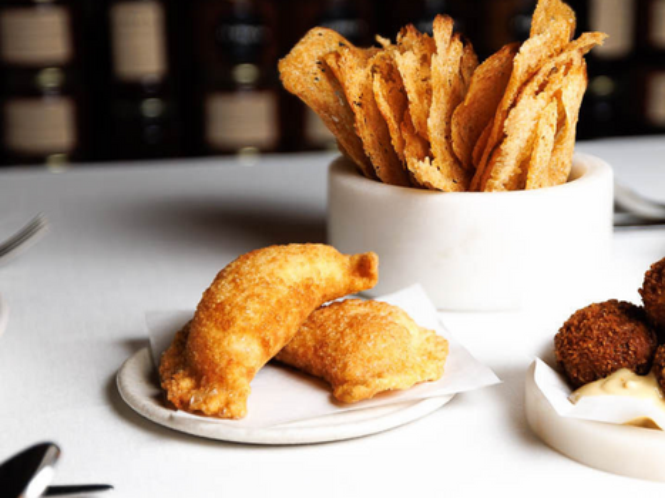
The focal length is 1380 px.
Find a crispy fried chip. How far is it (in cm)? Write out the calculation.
Pixel: (443, 111)
Edges: (442, 189), (447, 17)
Size in the image = √((447 - 442)² + (189 - 17)²) = 172 px
Real size ≈ 9.2 cm
Distance = focal length × real size / size in the image = 1380 × 9.2 / 172 = 73.8 cm
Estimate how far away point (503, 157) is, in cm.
71.4
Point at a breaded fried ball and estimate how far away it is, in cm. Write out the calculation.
Pixel: (604, 342)
Edges: (556, 356), (651, 329)
Size in the image = √((651 - 556)² + (356 - 329)²) = 99 px
Real size ≈ 4.2 cm
Distance = focal length × real size / size in the image = 1380 × 4.2 / 99 = 58.5 cm
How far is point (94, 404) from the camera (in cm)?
62.3
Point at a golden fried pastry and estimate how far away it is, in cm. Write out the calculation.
Pixel: (254, 322)
Edges: (168, 396), (336, 251)
Size in the image = √((336 - 168)² + (396 - 251)²) = 222 px
Real size ≈ 9.9 cm
Distance = focal length × real size / size in the image = 1380 × 9.9 / 222 = 61.5 cm
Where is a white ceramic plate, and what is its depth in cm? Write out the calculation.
Pixel: (285, 433)
Edges: (123, 399), (447, 401)
Size in the image = √((447 - 123)² + (401 - 399)²) = 324 px
Real size ≈ 13.7 cm
Distance = focal length × real size / size in the image = 1380 × 13.7 / 324 = 58.4 cm
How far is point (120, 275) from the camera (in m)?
0.825
